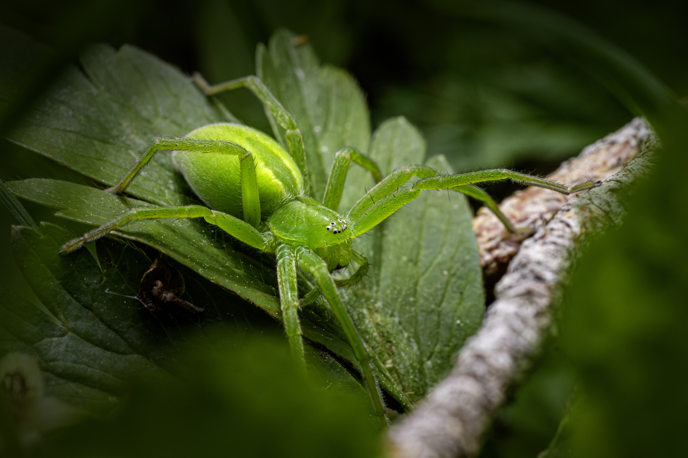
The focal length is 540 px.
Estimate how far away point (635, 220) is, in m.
0.03
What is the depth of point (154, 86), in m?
0.05
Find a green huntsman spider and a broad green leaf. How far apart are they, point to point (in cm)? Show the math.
Green huntsman spider: at (292, 210), depth ≈ 4.5 cm
Broad green leaf: at (183, 250), depth ≈ 3.5 cm
Offset across the image ≈ 0.7 cm
Depth offset = 4.5 − 3.5 = 1.0 cm
Distance = √(offset across the image² + depth offset²) = √(0.7² + 1.0²) = 1.2 cm
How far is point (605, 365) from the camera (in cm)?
2.5
